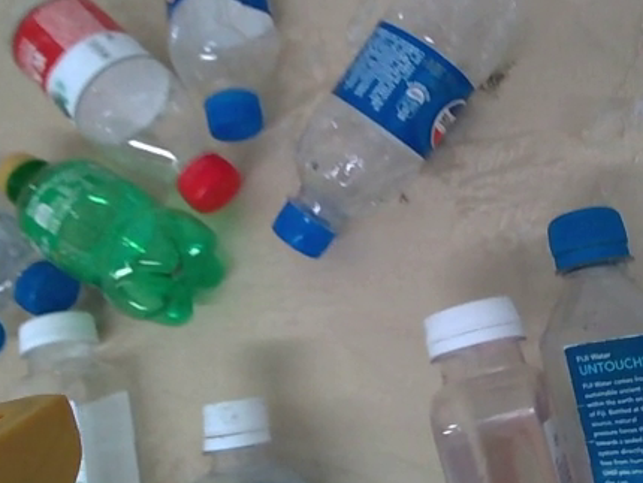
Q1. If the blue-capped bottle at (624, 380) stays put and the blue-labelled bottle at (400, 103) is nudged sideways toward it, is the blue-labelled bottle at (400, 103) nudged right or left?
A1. Right

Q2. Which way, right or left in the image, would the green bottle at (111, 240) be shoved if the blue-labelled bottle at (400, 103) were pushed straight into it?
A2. Left

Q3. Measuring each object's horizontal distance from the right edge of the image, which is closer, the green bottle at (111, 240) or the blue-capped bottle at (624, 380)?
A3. The blue-capped bottle

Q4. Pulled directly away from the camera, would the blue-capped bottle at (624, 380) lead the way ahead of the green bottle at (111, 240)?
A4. No

